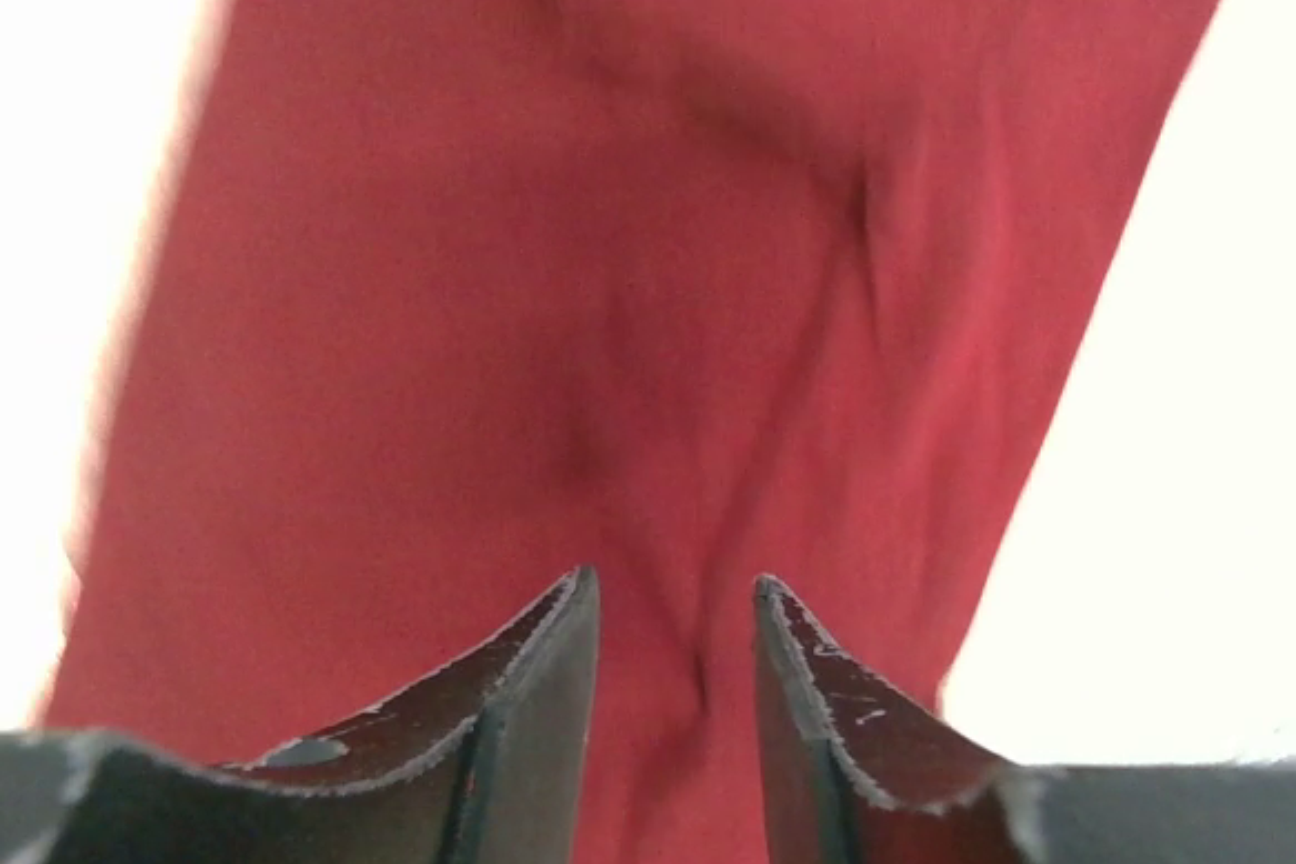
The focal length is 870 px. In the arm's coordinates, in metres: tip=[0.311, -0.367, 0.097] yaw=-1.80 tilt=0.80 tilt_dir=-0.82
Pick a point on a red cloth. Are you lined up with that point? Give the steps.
Red cloth: pixel (670, 269)
Spot straight below the gripper: (528, 495)
Gap right in the picture: about 0.038 m
Gap up in the picture: about 0.055 m
Picture right, in the arm's axes = (cos(yaw), sin(yaw)) = (cos(-1.80), sin(-1.80)) = (-0.227, -0.974)
Picture up, in the arm's axes = (-sin(yaw), cos(yaw)) = (0.974, -0.227)
Move = gap right * picture right + gap up * picture up = 0.038 * (-0.227, -0.974) + 0.055 * (0.974, -0.227) = (0.045, -0.049) m
Goal = tip + move = (0.311, -0.367) + (0.045, -0.049) = (0.356, -0.416) m
Distance to move = sqrt(0.045^2 + (-0.049)^2) = 0.067 m
Lined up (within 0.02 m)? 0.067 >= 0.02, so no
